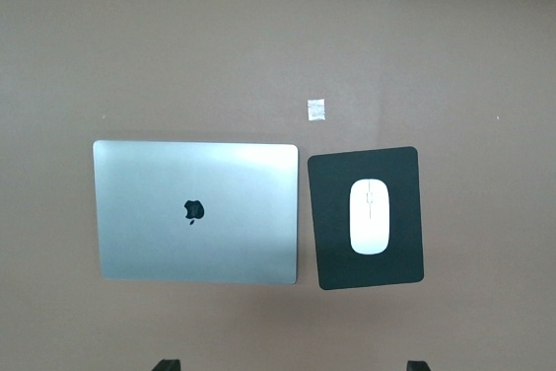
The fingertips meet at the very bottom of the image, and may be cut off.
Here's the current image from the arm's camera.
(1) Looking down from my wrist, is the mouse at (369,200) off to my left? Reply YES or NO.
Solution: NO
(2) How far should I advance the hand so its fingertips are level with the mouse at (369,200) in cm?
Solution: 41.9 cm
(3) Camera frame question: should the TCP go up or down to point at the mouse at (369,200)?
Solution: Up
